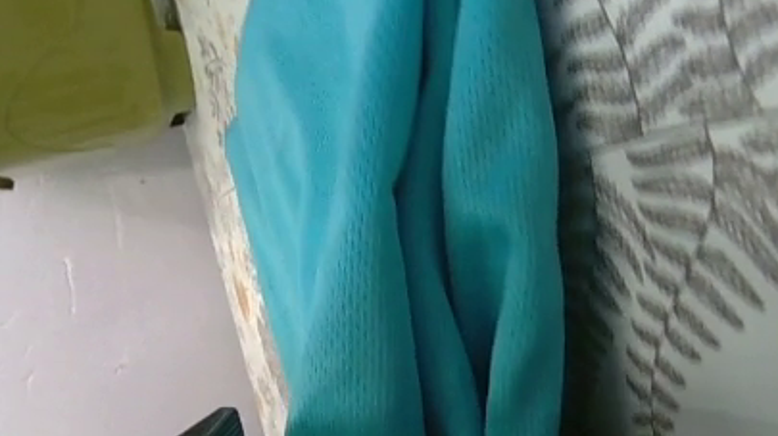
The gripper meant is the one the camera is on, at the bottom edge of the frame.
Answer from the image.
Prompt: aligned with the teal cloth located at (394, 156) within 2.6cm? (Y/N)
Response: N

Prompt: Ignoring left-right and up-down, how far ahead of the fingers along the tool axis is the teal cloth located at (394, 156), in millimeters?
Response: 14mm

